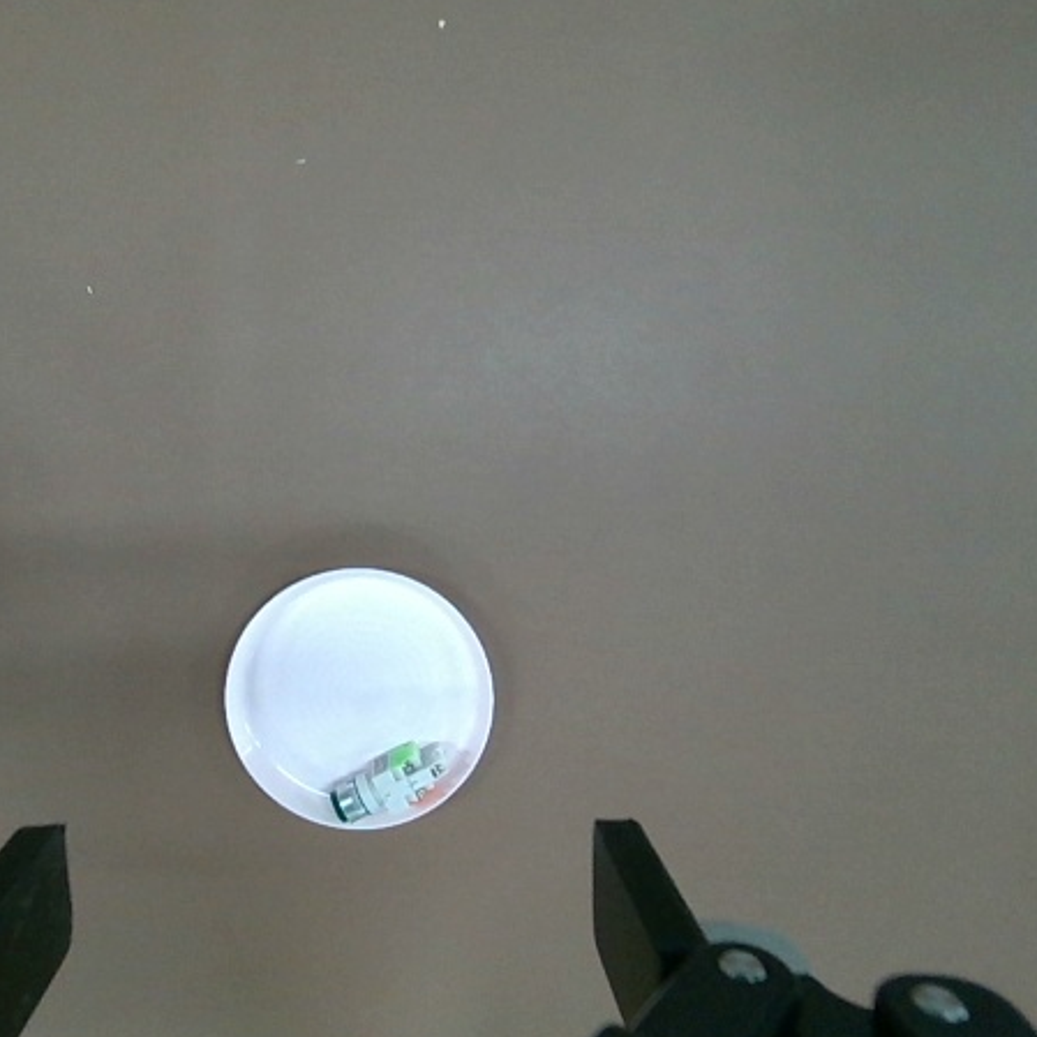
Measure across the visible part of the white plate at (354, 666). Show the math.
Actual span ≈ 18.4 cm
Opposite edges: (227, 698), (493, 698)
Span in the image = 493 − 227 = 266 px
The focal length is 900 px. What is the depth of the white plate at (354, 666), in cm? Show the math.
Distance from the camera = focal length × actual span / span in the image = 900 × 18.4 / 266 = 62.3 cm
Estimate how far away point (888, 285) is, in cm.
59.8
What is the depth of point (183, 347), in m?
0.608
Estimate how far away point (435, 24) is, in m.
0.586
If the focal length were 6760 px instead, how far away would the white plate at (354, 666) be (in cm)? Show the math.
Distance from the camera = focal length × actual span / span in the image = 6760 × 18.4 / 266 = 467.6 cm
